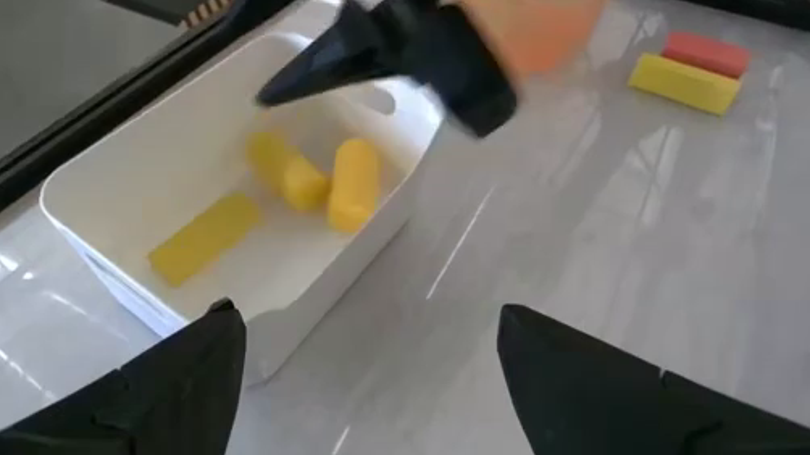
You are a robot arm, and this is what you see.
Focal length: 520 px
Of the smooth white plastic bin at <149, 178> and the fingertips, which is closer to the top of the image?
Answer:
the smooth white plastic bin at <149, 178>
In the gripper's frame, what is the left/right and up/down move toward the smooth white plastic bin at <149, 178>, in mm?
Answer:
119 to the left and 21 down
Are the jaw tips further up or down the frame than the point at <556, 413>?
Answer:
up
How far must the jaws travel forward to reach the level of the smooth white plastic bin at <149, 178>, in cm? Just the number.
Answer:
21.2
